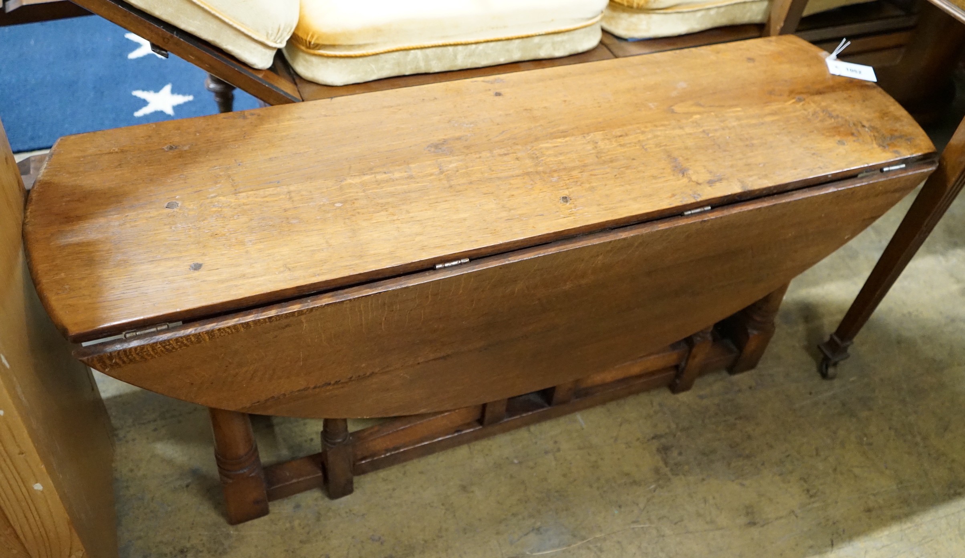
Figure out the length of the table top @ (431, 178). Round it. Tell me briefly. Best guess, 1.3 m.
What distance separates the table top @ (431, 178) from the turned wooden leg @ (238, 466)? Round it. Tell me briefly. 0.5 m or so.
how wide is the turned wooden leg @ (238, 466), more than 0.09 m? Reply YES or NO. NO
